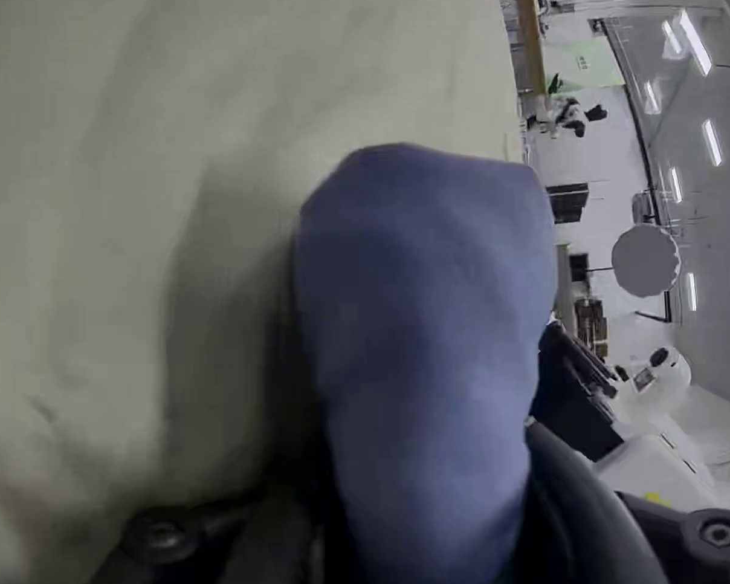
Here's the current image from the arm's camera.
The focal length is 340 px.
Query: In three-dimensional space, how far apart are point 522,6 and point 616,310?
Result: 5.918 meters.
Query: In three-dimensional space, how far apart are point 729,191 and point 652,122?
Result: 2.233 meters.
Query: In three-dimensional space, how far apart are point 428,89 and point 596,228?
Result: 5.942 meters.
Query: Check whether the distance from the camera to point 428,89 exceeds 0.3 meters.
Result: No.
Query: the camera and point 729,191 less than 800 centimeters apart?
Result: Yes.
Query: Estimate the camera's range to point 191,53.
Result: 0.050 meters.
